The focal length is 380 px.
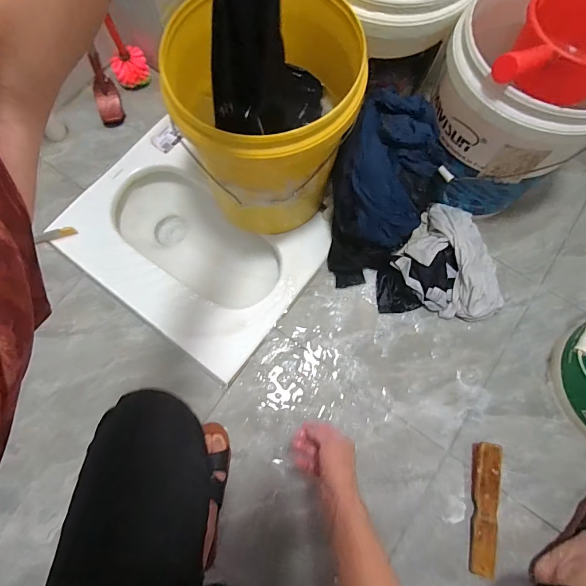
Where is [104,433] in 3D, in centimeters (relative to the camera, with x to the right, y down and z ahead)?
(-19.2, 14.1, 37.4)

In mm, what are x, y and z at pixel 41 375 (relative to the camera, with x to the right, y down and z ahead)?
(-491, 159, 713)

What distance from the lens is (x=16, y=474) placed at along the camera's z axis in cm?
67.9

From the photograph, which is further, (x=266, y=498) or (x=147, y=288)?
(x=147, y=288)

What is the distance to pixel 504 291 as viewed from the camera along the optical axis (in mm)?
821

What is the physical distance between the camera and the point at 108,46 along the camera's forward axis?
0.861m

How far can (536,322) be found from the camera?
2.629ft

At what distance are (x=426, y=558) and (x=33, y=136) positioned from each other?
820 millimetres

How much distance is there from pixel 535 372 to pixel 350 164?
544mm

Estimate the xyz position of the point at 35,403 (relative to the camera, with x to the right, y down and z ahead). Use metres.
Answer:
(-0.497, 0.213, 0.705)

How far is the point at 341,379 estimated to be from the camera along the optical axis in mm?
754

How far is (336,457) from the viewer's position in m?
0.504

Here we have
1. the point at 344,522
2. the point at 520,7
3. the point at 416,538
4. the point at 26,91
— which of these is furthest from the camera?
the point at 416,538

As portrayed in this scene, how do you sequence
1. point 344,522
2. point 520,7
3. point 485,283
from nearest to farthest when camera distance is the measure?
point 344,522, point 520,7, point 485,283

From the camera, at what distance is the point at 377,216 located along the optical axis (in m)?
0.712

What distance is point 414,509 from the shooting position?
703 mm

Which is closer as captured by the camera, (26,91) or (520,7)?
(26,91)

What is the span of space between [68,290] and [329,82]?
67.7 centimetres

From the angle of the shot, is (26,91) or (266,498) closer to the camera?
(26,91)

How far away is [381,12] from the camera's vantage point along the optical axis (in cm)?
60.7

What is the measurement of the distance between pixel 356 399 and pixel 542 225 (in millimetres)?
562

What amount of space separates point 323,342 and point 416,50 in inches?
22.23

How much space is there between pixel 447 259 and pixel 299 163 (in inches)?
14.82
